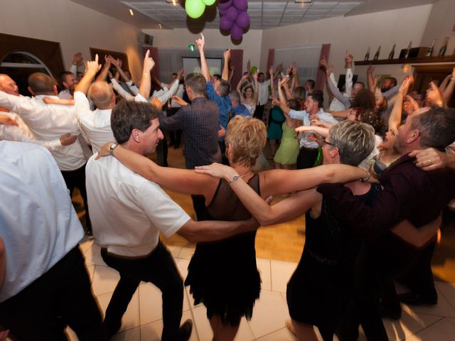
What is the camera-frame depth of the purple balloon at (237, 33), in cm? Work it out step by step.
Edge pixels: (235, 23), (235, 40)
Real span parallel to the image plane ≈ 36.2 cm
Apparent span = 40 - 23 = 17 px
Focal length ≈ 230 px
Depth = focal length × real span / apparent span = 230 × 36.2 / 17 = 489.8 cm
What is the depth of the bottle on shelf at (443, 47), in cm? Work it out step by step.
Edge pixels: (447, 37), (440, 56)
Real span parallel to the image plane ≈ 32.2 cm
Apparent span = √((447 - 440)² + (56 - 37)²) = 20 px
Depth = focal length × real span / apparent span = 230 × 32.2 / 20 = 370.3 cm
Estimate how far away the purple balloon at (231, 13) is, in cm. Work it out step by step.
Edge pixels: (231, 5), (231, 21)
Real span parallel to the image plane ≈ 31.7 cm
Apparent span = 21 - 5 = 16 px
Depth = focal length × real span / apparent span = 230 × 31.7 / 16 = 455.7 cm
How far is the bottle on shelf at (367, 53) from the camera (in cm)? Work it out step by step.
Edge pixels: (369, 47), (366, 61)
Real span parallel to the image plane ≈ 32.9 cm
Apparent span = √((369 - 366)² + (61 - 47)²) = 14 px
Depth = focal length × real span / apparent span = 230 × 32.9 / 14 = 540.5 cm
